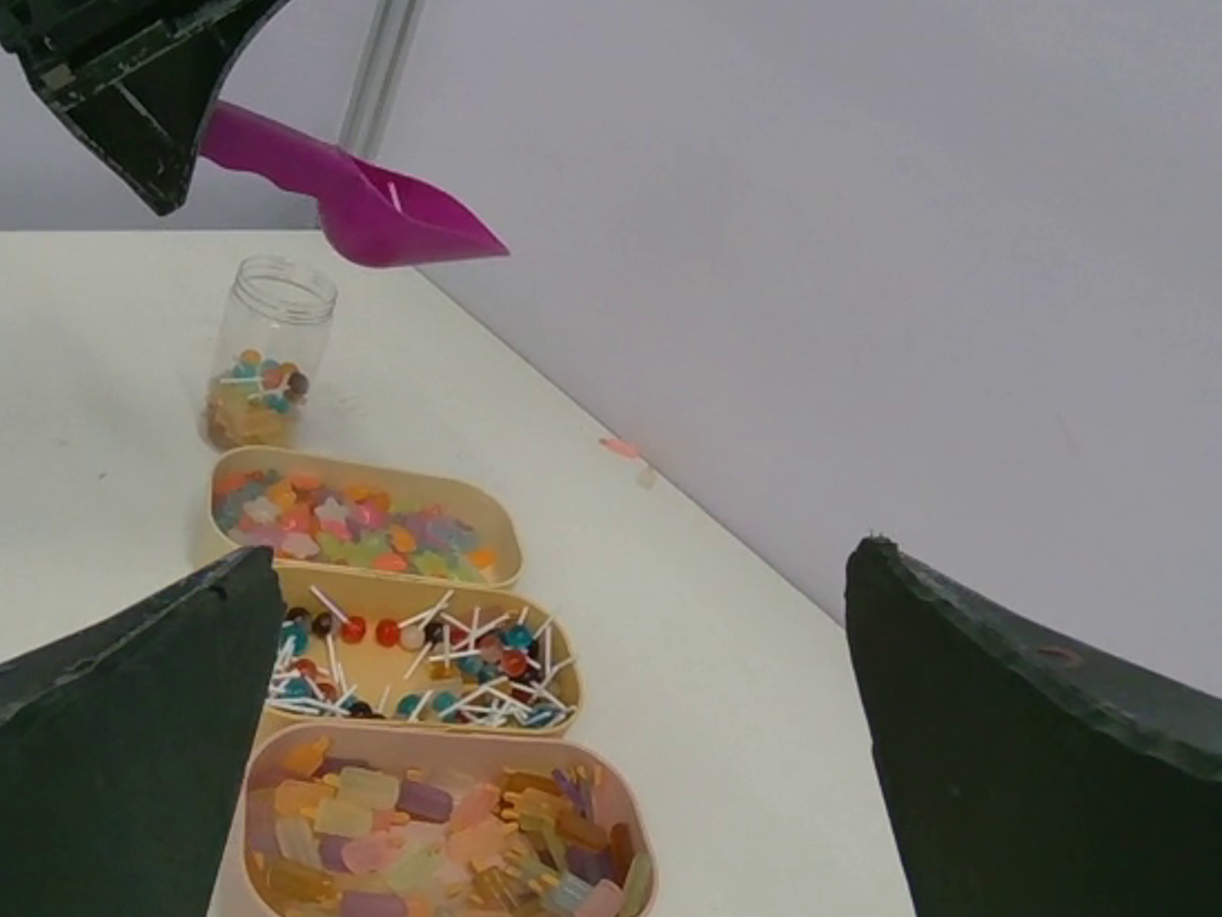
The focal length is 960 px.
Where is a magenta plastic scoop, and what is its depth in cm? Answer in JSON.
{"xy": [392, 223], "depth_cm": 45.1}
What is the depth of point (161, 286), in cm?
76.9
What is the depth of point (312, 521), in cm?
56.4
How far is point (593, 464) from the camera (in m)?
0.807
